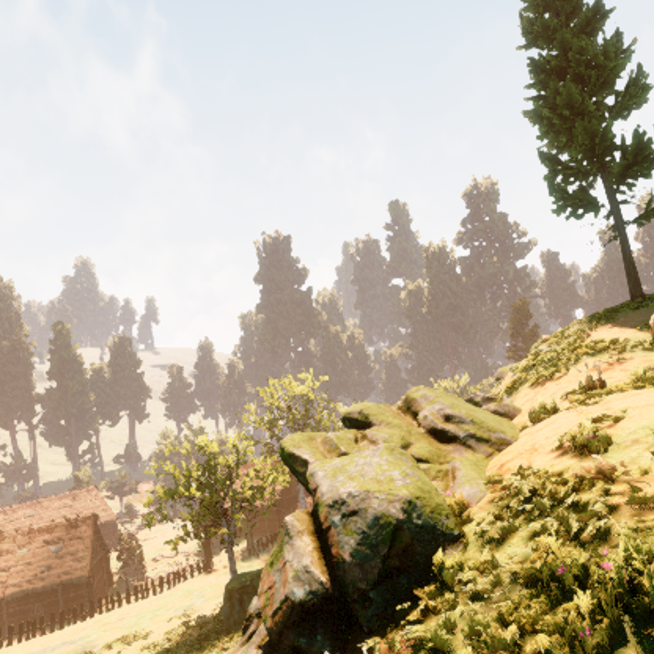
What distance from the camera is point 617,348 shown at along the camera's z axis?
13098mm

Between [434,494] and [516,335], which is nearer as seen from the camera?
[434,494]

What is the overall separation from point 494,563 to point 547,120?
18625 mm

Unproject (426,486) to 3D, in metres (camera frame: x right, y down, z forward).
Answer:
(1.27, 2.02, 6.08)

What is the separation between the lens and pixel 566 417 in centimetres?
833

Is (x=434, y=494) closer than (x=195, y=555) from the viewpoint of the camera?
Yes

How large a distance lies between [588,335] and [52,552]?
49.8 m

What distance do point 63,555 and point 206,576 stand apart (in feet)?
46.3

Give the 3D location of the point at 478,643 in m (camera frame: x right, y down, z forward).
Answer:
(1.31, 2.74, 4.05)

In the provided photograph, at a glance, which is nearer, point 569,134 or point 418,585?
point 418,585

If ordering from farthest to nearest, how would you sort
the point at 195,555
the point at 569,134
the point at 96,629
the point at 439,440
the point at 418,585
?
the point at 195,555
the point at 96,629
the point at 569,134
the point at 439,440
the point at 418,585

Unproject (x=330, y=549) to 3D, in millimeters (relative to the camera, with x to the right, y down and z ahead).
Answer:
(74, 2562, 5664)

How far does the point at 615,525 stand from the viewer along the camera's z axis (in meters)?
4.42

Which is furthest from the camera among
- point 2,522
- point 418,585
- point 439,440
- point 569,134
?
point 2,522

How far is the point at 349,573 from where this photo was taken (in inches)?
212

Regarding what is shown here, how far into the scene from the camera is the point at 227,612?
25.7 metres

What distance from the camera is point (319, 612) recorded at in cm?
555

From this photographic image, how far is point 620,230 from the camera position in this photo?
18.6 meters

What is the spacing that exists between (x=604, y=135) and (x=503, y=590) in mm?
18068

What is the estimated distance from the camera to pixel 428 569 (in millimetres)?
5320

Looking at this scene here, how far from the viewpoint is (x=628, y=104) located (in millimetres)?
18469

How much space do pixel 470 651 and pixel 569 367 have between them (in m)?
11.0

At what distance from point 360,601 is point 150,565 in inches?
2432
